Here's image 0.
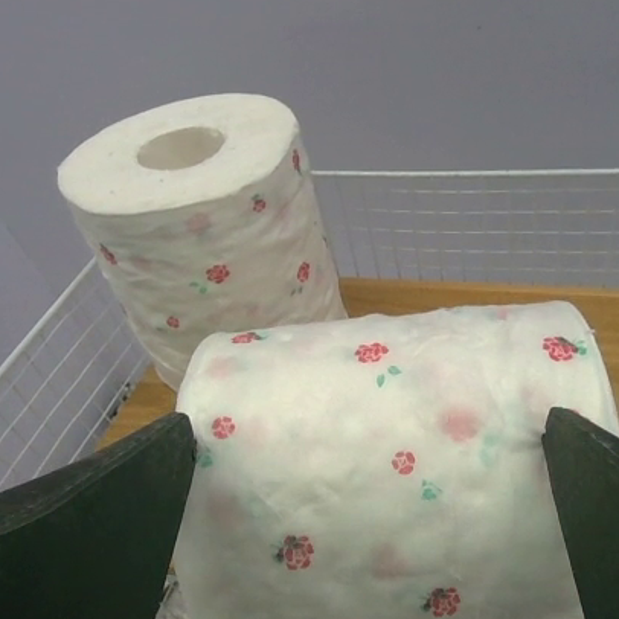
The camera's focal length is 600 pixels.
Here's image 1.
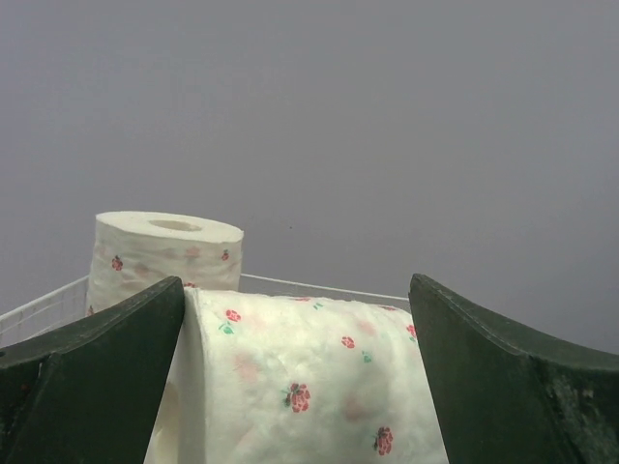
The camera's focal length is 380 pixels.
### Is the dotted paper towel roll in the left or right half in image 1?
Left.

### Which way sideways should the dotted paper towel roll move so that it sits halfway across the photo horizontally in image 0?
Right.

